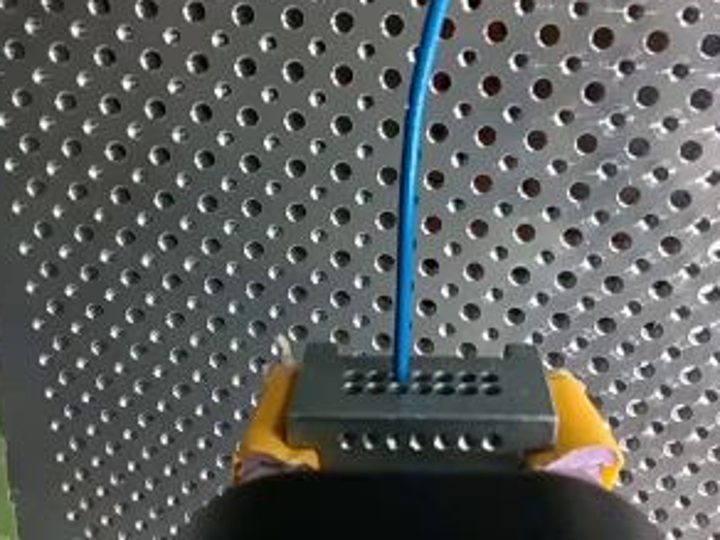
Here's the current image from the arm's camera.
Where along the depth axis is the point at (228, 255), counting from the camera? Answer in metres. Roughly is fine. Return JSON.
Answer: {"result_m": 0.34}
Where along the depth axis is the point at (30, 474), counting from the camera? Answer in metres. Roughly is fine. Return JSON.
Answer: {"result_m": 0.42}
Where along the depth axis is the point at (380, 82), counting from the camera? Answer in metres. Roughly is fine. Return JSON.
Answer: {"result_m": 0.30}
Where along the depth axis is the point at (659, 240), counting from the camera? Answer in metres. Roughly is fine. Return JSON.
Answer: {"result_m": 0.30}
